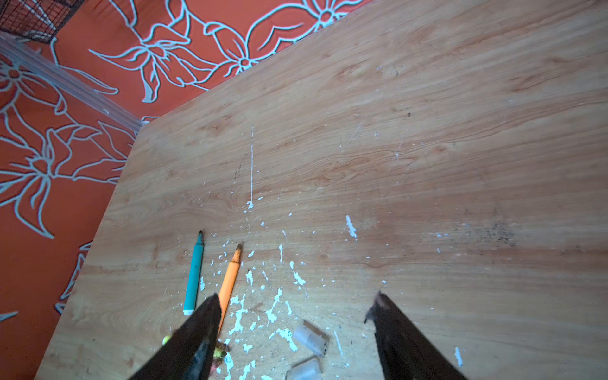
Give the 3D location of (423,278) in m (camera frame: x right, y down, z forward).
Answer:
(0.125, 0.088, 0.210)

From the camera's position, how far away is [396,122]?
0.952ft

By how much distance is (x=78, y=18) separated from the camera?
50.0cm

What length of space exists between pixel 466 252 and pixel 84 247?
2.906 feet

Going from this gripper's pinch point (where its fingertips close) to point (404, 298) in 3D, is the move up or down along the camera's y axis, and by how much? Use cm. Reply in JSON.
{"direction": "down", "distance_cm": 5.6}

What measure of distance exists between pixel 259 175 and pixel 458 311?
30.7cm

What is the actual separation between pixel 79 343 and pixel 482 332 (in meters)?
0.69

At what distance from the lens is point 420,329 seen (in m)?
0.20

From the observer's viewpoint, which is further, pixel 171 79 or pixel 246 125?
pixel 171 79

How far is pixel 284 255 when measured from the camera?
0.29m

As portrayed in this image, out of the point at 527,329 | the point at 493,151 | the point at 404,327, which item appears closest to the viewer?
the point at 404,327

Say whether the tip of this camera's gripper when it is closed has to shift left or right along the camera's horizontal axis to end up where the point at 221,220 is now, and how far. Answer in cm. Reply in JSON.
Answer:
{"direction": "left", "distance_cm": 13.4}

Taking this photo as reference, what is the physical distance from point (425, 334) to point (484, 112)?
0.23 m

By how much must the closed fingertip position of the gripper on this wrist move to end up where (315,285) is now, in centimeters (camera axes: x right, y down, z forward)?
(2.3, 6.4, 16.3)

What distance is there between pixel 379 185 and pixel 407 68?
0.18 m

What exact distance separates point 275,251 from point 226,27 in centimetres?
50.0

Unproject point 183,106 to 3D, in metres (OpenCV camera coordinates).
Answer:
(-0.352, -0.224, 0.660)

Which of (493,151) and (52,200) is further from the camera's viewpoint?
(52,200)

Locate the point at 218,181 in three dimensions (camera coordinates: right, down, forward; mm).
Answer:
(-159, -5, 429)

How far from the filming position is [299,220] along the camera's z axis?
0.30 metres

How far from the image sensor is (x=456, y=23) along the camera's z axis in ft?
1.00

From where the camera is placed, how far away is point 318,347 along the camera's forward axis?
8.65 inches

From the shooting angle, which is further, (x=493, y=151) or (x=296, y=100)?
(x=296, y=100)

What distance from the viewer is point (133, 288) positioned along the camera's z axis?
426mm

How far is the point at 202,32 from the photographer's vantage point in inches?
20.31

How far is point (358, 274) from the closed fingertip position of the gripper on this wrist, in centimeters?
16.7

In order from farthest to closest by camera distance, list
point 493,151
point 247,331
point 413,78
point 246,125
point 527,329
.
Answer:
1. point 246,125
2. point 413,78
3. point 247,331
4. point 493,151
5. point 527,329
